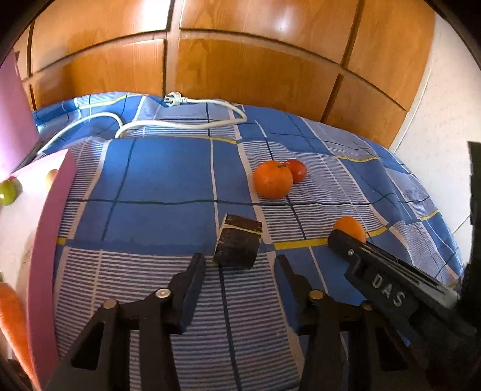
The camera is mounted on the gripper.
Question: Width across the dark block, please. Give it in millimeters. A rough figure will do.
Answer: 26

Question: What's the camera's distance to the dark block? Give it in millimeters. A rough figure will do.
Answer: 110

